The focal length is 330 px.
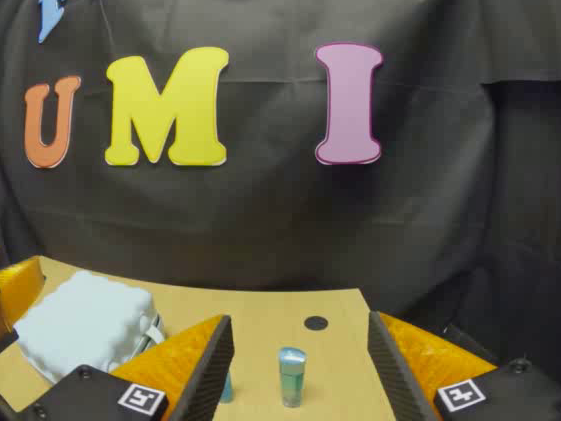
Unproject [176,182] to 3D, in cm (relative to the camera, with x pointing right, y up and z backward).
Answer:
(-25.8, 7.9, -78.4)

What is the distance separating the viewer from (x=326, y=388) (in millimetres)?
523

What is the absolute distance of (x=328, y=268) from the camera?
84.5 centimetres

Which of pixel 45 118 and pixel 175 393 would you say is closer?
pixel 175 393

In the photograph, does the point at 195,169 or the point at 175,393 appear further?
the point at 195,169

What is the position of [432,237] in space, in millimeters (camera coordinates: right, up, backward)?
(408, -83, -814)

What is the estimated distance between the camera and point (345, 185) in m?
0.778

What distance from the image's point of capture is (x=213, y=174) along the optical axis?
77.4 centimetres

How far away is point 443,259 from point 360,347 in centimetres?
40.3

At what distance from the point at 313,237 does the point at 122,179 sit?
1.718ft

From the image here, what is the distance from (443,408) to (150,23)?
938mm

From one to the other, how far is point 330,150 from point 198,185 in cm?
33.1

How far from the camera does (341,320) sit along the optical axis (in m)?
0.743

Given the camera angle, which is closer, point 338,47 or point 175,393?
point 175,393

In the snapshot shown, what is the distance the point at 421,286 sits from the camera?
0.865 meters

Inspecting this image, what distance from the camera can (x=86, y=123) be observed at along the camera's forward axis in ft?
2.473

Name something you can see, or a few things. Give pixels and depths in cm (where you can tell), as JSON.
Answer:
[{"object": "suitcase", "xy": [85, 324]}, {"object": "small teal skin care bottle", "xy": [292, 376], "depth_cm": 41.0}]

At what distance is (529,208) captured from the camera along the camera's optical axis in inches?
26.37
